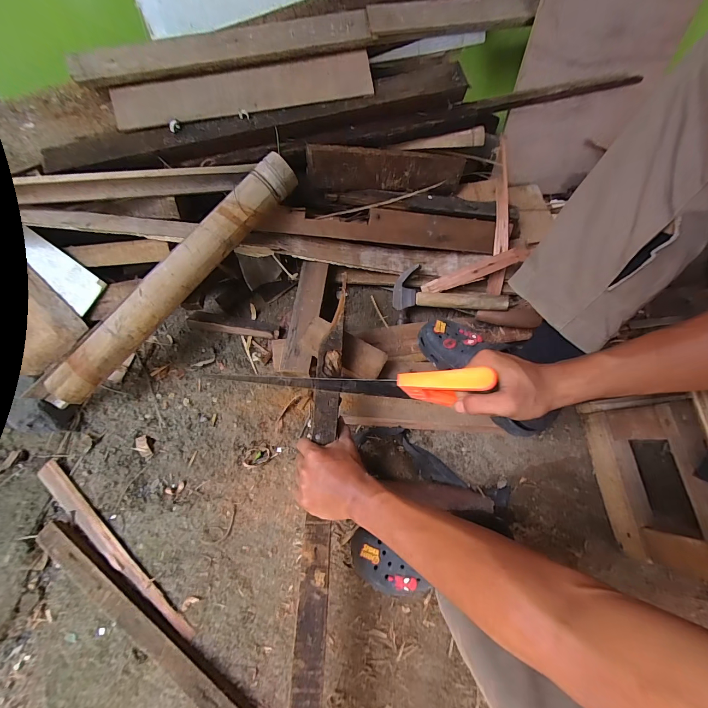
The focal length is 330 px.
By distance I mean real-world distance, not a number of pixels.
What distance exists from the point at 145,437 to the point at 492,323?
70.2 centimetres

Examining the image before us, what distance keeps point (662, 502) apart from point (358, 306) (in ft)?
2.21

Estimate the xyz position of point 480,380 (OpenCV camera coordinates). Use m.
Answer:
(0.124, 0.026, 0.320)

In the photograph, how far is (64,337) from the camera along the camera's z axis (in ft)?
2.03

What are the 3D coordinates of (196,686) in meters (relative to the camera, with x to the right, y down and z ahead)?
(-0.226, 0.479, 0.469)

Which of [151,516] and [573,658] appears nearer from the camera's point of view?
[573,658]

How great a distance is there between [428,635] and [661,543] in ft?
1.27

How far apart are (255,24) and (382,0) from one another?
0.21 m

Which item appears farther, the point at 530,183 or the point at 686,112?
the point at 530,183

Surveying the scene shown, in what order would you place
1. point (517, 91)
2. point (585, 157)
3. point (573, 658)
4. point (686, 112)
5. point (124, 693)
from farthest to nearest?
point (585, 157) → point (517, 91) → point (124, 693) → point (686, 112) → point (573, 658)

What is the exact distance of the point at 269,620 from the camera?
0.52 meters

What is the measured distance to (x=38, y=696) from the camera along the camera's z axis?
0.49 meters

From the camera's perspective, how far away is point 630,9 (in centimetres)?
59.2

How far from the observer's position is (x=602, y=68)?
63.2 cm

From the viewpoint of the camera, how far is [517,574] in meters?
0.24

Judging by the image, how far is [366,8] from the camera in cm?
53.4

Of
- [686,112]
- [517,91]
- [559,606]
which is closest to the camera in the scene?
[559,606]

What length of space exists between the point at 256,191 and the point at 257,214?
1.41 inches

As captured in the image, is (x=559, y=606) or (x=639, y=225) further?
(x=639, y=225)

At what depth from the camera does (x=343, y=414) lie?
2.003 feet

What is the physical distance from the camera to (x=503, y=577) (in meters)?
0.24

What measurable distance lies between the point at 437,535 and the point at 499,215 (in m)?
0.61

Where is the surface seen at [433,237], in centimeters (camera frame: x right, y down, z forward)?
(15.6, -23.0, 64.2)
